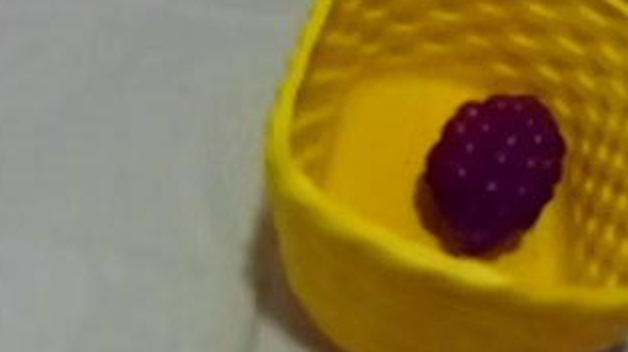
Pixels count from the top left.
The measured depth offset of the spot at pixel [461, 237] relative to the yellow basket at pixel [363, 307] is 8.7 cm.
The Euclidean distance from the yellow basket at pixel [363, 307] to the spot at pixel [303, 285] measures 3.4 cm.
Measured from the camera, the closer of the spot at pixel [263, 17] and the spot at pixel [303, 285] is the spot at pixel [303, 285].
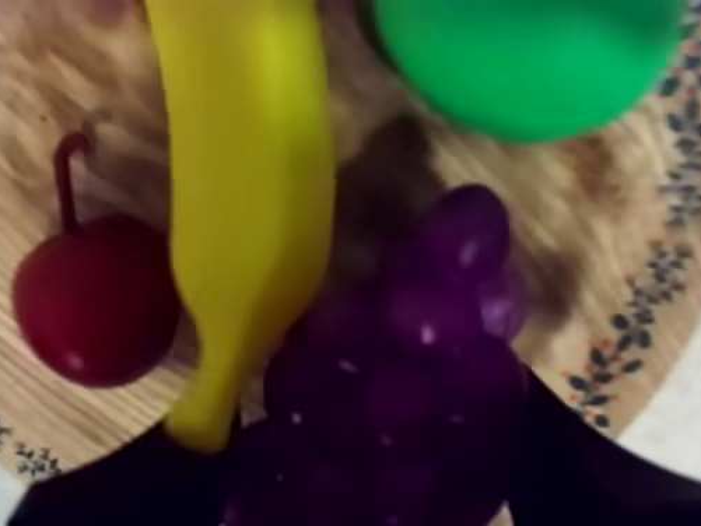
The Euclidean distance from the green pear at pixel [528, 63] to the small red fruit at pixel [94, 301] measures 10.5 cm.
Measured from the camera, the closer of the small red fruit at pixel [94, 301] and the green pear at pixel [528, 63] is the green pear.
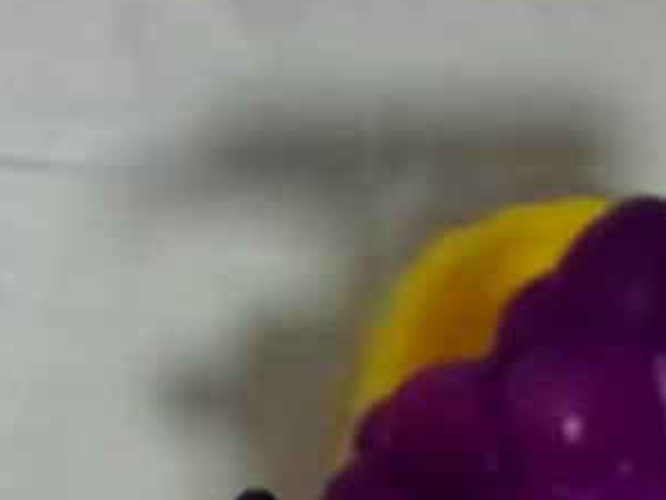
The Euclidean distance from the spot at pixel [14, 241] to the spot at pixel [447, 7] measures 19.9 cm.
